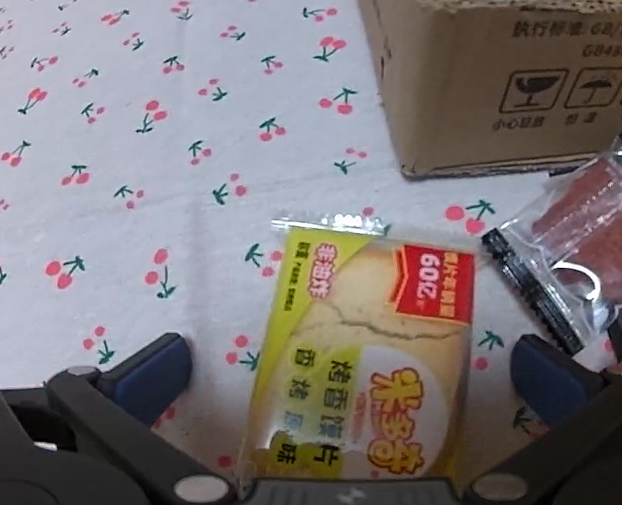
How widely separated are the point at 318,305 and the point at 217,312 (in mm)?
37

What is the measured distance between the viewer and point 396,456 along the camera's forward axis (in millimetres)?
128

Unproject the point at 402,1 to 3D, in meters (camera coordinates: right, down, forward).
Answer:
(0.024, -0.068, 0.126)

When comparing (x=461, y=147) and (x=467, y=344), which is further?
(x=461, y=147)

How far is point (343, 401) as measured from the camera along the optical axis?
0.443ft

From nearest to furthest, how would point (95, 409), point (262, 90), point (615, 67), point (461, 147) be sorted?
point (95, 409) < point (615, 67) < point (461, 147) < point (262, 90)

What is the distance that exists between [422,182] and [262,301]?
72 millimetres

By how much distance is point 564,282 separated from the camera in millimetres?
136

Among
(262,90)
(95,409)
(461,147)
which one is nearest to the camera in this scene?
(95,409)

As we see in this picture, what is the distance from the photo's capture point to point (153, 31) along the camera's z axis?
23.4 cm

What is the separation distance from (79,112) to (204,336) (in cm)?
12.7

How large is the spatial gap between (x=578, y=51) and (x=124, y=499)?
0.152m

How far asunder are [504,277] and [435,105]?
0.204ft

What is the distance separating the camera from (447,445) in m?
0.130

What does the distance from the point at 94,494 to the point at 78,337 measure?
0.117 metres

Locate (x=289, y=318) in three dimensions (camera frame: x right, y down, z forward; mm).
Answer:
(-6, 19, 148)

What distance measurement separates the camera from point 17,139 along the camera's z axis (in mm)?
208

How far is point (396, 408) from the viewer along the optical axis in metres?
0.133

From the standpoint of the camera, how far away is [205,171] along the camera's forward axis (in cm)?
19.0

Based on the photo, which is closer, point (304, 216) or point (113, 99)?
point (304, 216)

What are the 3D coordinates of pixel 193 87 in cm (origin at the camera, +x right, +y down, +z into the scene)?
(-5.3, -7.2, 21.2)

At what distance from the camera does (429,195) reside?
0.178 meters
